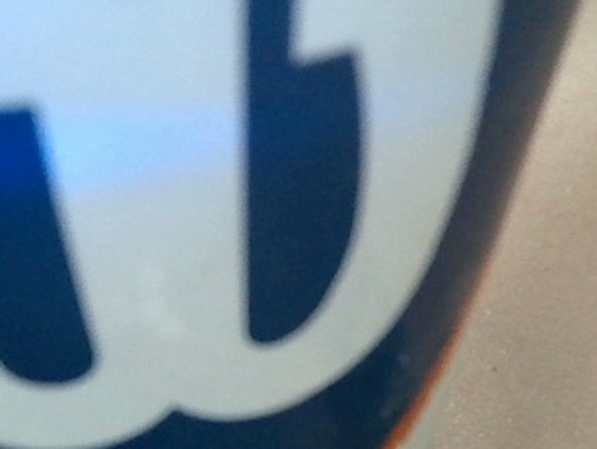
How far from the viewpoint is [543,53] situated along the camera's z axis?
77 millimetres

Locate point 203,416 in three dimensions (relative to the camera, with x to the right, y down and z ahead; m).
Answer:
(-0.009, 0.018, 0.070)

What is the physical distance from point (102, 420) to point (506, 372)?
18.9 centimetres

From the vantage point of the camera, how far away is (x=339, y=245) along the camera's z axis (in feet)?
0.22

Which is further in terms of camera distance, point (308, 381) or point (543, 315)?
point (543, 315)

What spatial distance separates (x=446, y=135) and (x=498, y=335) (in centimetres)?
19.1

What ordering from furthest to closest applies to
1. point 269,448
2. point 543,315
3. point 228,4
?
point 543,315 > point 269,448 > point 228,4

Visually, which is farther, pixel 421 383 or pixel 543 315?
pixel 543 315

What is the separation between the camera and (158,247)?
0.199 feet

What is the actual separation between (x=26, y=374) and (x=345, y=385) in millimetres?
31

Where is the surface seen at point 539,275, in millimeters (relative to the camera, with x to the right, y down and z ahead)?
(83, 18, 265)

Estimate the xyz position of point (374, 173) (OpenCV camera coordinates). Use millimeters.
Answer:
(6, -4, 65)

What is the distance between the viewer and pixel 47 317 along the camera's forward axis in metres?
0.06

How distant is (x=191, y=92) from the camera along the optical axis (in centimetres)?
5.6

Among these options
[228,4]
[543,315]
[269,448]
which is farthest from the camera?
[543,315]

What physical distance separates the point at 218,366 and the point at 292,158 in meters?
0.02

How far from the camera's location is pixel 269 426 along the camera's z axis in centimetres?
7.4

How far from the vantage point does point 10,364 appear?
6.4cm

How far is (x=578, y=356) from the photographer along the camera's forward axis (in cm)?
24.0

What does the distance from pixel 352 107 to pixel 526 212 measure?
239 mm

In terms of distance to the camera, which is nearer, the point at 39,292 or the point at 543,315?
the point at 39,292

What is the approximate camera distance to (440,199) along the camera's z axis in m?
0.07
